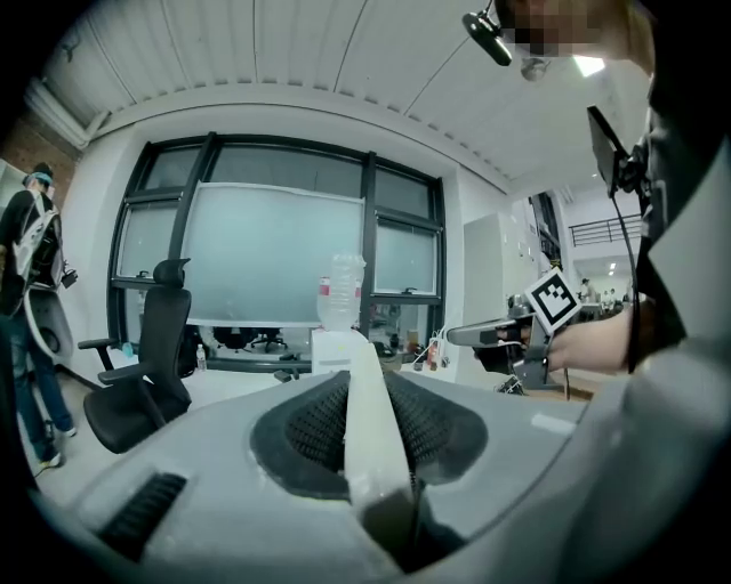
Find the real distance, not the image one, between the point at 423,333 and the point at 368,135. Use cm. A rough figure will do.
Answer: 228 cm
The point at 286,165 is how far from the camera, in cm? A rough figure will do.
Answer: 140 cm
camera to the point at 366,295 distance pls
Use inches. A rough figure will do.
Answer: 60 in
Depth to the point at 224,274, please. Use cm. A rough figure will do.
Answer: 122 cm
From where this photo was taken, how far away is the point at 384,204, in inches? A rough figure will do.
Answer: 69 in
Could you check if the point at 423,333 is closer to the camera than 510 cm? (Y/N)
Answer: Y
